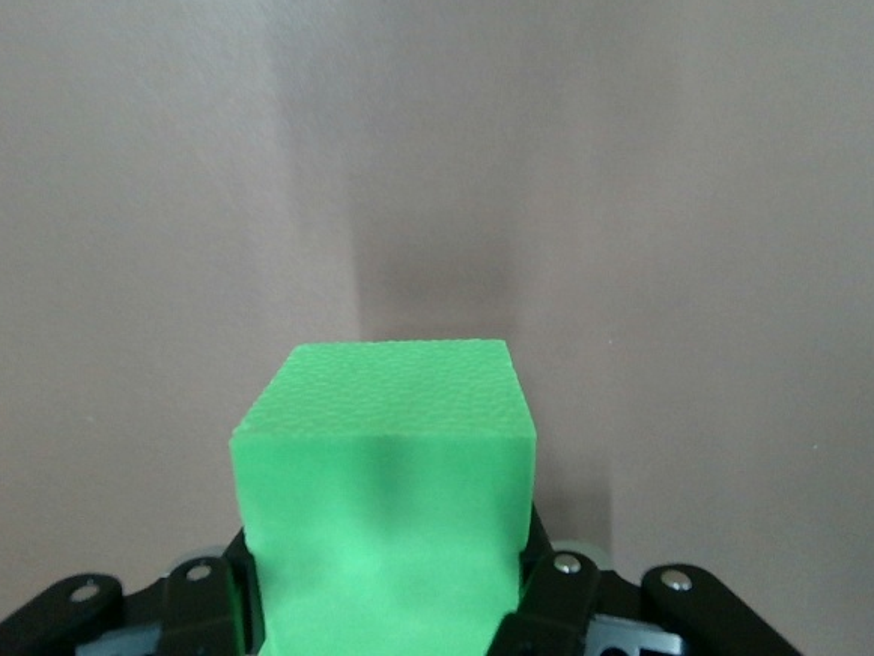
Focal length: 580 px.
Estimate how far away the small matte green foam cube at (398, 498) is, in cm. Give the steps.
Physical span ≈ 5.5 cm
Endpoints: (238, 498), (531, 498)
Span in the image = 531 - 238 = 293 px
Distance from the camera = focal length * physical span / span in the image = 580 * 5.5 / 293 = 10.9 cm
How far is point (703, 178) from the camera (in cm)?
22.9
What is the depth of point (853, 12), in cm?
22.0
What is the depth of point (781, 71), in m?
0.223
